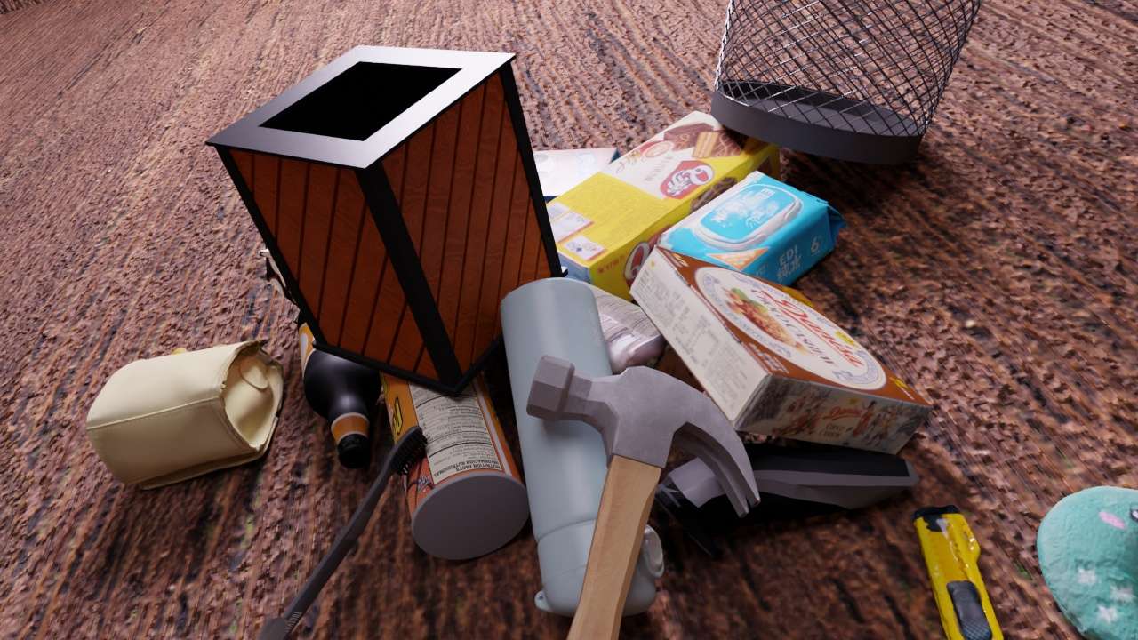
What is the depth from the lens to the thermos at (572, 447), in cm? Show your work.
Edge pixels: (580, 281), (623, 614)
Actual span across the view ≈ 20.5 cm
Apparent span = √((623 − 580)² + (614 − 281)²) = 336 px
Focal length ≈ 820 px
Depth = focal length × actual span / apparent span = 820 × 20.5 / 336 = 50.0 cm
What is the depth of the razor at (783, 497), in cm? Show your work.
Edge pixels: (689, 538), (910, 462)
Actual span across the view ≈ 14.0 cm
Apparent span = √((910 − 689)² + (538 − 462)²) = 234 px
Depth = focal length × actual span / apparent span = 820 × 14.0 / 234 = 49.1 cm
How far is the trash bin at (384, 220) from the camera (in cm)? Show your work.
Edge pixels: (300, 81), (467, 385)
Actual span across the view ≈ 23.6 cm
Apparent span = √((467 − 300)² + (385 − 81)²) = 347 px
Depth = focal length × actual span / apparent span = 820 × 23.6 / 347 = 55.8 cm
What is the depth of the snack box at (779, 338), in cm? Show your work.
Edge pixels: (651, 253), (895, 454)
Actual span across the view ≈ 20.3 cm
Apparent span = √((895 − 651)² + (454 − 253)²) = 316 px
Depth = focal length × actual span / apparent span = 820 × 20.3 / 316 = 52.7 cm
